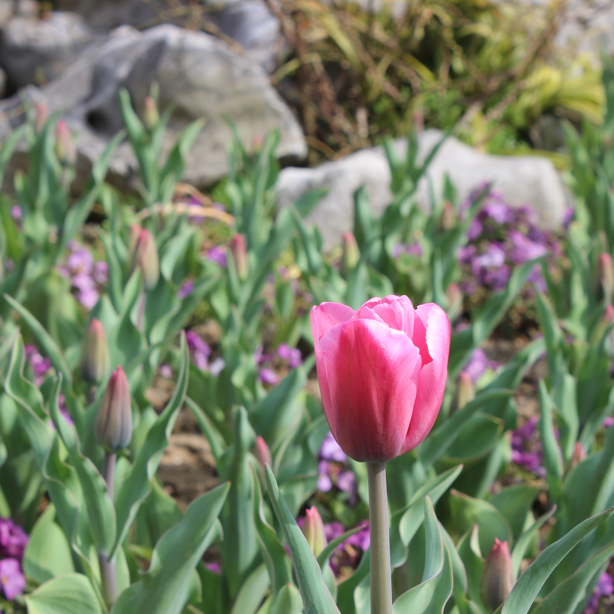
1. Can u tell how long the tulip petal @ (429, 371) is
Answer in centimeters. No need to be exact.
6 cm
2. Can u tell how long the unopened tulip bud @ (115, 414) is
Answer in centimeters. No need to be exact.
5 cm
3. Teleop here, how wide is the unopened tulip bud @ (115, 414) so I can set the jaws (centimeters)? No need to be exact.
2 cm
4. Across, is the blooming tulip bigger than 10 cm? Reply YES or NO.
NO
